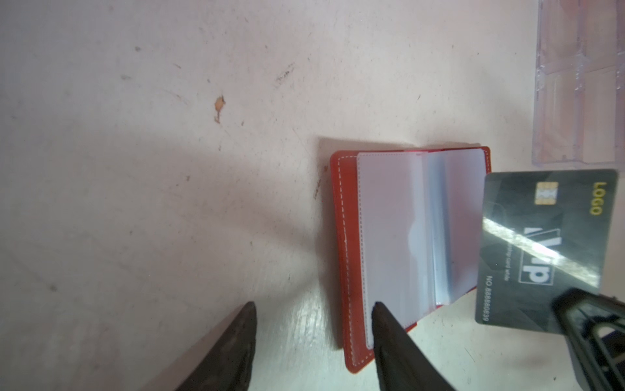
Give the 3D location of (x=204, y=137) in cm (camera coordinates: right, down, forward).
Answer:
(-4.4, -2.1, 8.8)

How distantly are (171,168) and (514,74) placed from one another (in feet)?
0.968

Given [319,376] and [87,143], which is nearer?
[87,143]

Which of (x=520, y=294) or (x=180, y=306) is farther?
(x=520, y=294)

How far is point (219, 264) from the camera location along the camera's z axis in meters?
0.091

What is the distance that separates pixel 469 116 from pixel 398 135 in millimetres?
82

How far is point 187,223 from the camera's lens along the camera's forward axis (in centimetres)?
8.5

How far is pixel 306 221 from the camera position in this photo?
109mm

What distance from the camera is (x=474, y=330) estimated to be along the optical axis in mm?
175

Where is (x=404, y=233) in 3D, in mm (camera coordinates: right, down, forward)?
(54, 23, 129)

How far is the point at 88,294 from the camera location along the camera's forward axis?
7.3cm

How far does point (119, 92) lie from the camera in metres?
0.076

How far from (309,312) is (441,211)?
103 mm

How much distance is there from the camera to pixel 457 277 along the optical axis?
153mm

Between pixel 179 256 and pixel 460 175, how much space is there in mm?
172

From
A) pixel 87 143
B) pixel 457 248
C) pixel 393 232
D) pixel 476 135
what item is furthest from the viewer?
pixel 476 135

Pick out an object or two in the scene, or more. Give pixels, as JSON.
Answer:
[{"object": "clear stand", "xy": [578, 85]}]

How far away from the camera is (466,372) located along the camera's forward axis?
6.71 inches
